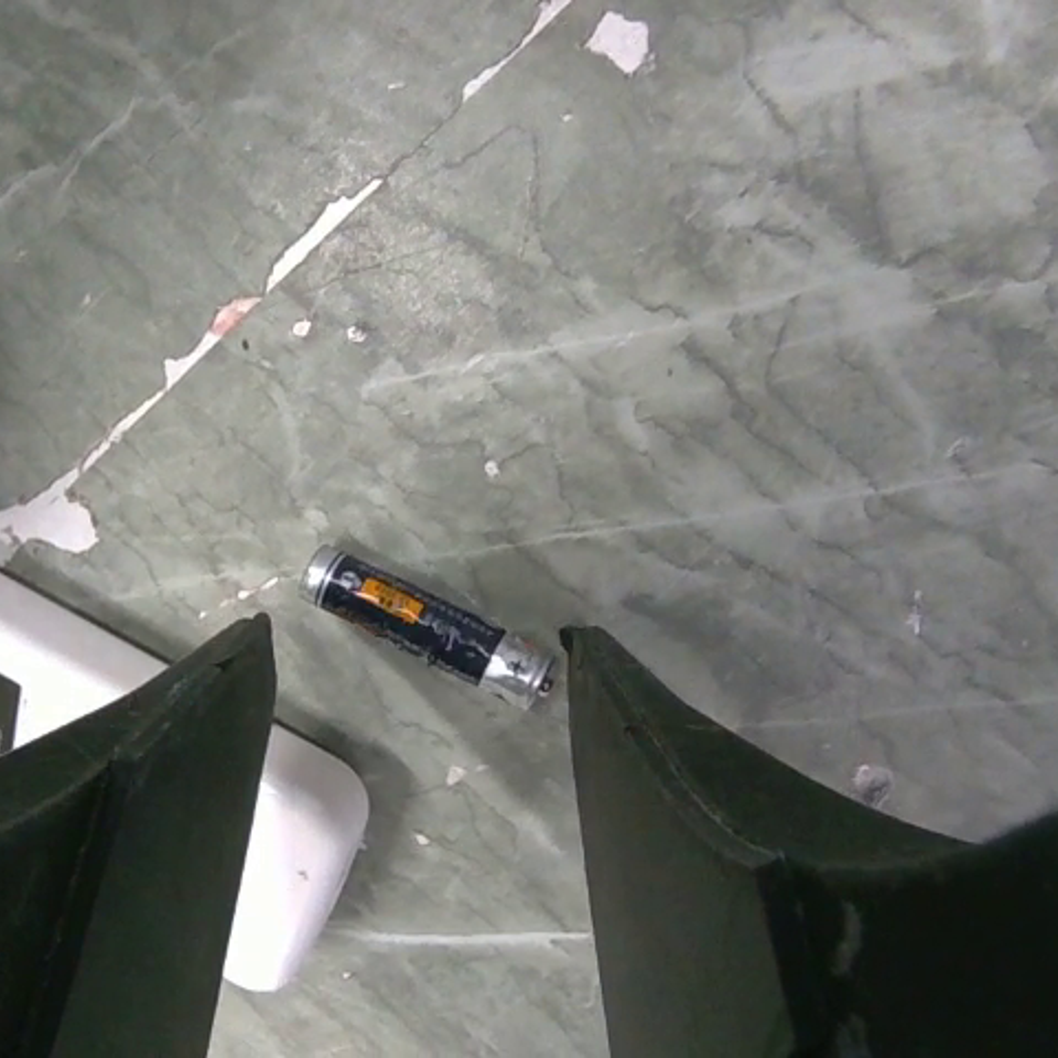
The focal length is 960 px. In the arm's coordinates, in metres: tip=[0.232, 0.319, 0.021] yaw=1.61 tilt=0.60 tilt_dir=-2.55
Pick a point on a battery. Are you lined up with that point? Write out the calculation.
Battery: at (428, 627)
Going straight down, the gripper lands at: (421, 638)
Gap right in the image ≈ 0.002 m
Gap up in the image ≈ 0.002 m
Image right, in the arm's axes = (cos(yaw), sin(yaw)) = (cos(1.61), sin(1.61)) = (-0.039, 0.999)
Image up, in the arm's axes = (-sin(yaw), cos(yaw)) = (-0.999, -0.039)
Move = gap right · image right + gap up · image up = 0.002 · (-0.039, 0.999) + 0.002 · (-0.999, -0.039) = (-0.002, 0.002) m
Goal = tip + move = (0.232, 0.319) + (-0.002, 0.002) = (0.230, 0.321) m
Length of the move = √((-0.002)² + 0.002²) = 0.003 m
Lined up (within 0.02 m)? 0.003 < 0.02, so yes
